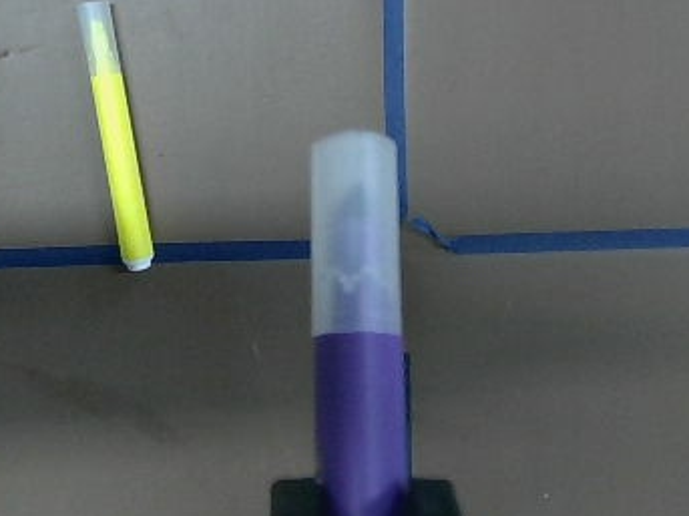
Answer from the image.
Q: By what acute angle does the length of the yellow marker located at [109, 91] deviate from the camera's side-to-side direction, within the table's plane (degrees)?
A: 81°
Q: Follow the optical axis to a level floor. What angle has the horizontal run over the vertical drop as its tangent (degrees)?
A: 13°
